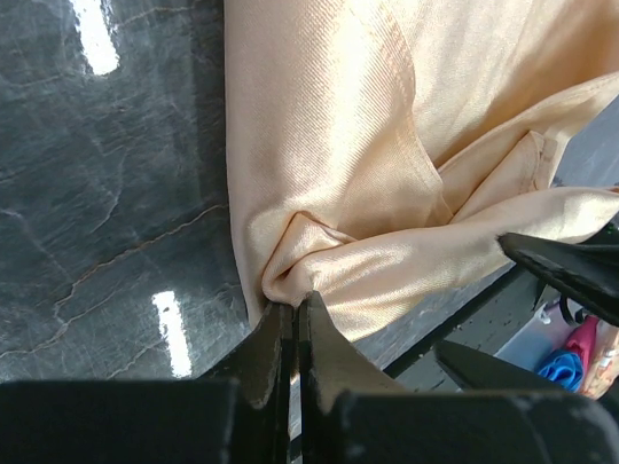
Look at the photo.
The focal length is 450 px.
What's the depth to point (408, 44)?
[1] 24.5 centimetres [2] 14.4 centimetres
2
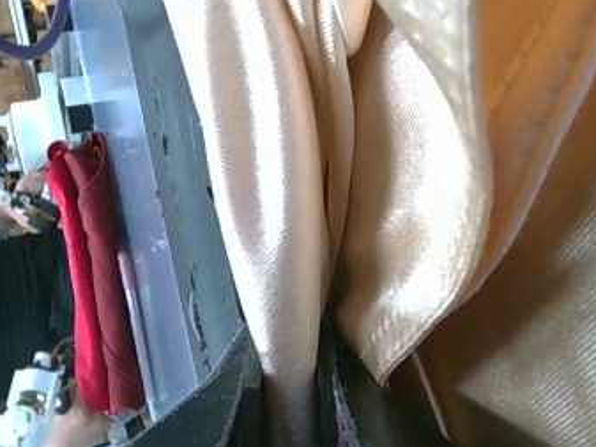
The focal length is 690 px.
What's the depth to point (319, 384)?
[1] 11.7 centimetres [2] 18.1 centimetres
1
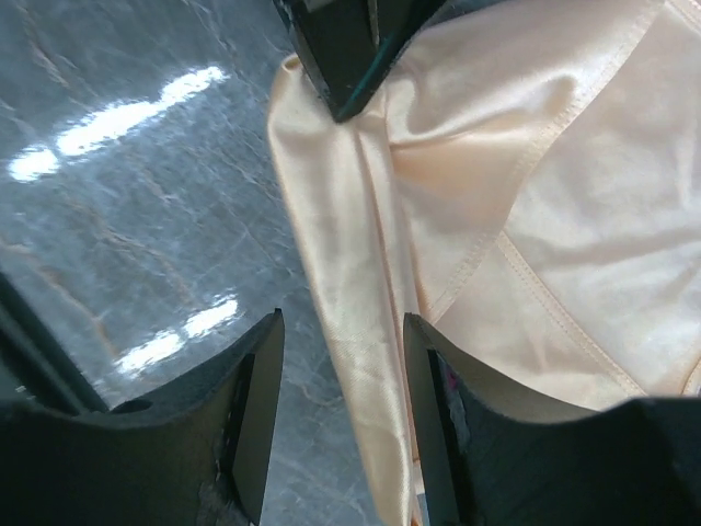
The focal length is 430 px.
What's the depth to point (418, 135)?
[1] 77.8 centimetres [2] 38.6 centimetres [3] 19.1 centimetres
3
